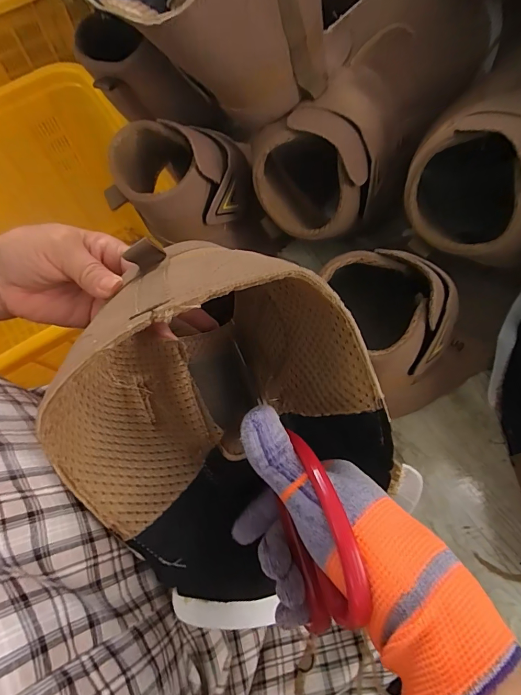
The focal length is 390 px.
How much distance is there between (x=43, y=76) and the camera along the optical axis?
0.726 m

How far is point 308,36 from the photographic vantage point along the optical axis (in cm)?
30.7

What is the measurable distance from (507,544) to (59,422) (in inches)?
14.52

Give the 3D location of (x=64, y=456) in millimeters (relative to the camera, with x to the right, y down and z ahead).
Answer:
(-100, 55, 196)

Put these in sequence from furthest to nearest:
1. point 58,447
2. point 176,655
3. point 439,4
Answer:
point 439,4
point 176,655
point 58,447

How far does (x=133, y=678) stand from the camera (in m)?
0.170

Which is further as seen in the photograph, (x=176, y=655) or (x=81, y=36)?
(x=81, y=36)

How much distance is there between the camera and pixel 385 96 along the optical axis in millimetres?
356

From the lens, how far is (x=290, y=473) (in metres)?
0.180

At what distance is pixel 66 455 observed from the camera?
0.198 metres

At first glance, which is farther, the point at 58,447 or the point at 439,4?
the point at 439,4

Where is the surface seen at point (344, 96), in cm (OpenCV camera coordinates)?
(7.0, -20.9, 32.0)

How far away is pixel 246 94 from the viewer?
0.307m

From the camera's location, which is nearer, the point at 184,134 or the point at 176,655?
the point at 176,655

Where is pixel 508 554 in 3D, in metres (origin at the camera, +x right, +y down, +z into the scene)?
(0.213, 0.178, 0.331)

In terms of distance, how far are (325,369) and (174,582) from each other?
149 millimetres

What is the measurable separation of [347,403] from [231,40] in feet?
0.852

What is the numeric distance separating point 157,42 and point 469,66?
0.914ft

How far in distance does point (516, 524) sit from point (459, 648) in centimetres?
26.2

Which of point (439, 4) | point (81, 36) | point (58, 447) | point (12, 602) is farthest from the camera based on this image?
point (81, 36)

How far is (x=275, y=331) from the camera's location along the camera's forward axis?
0.829 ft

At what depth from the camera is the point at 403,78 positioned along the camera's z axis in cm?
35.3
